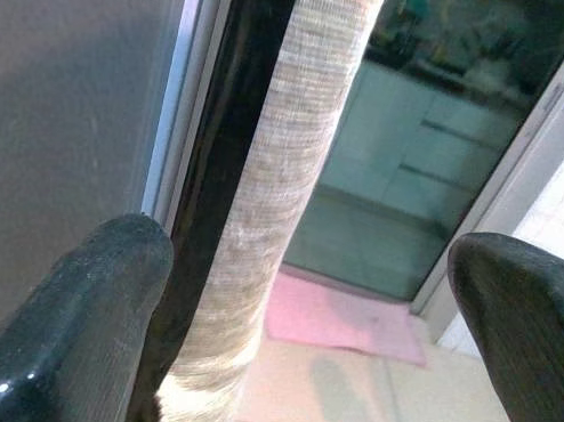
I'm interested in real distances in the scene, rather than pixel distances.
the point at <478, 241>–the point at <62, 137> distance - 0.101 meters
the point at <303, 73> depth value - 0.113 meters
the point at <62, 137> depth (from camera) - 0.116 meters
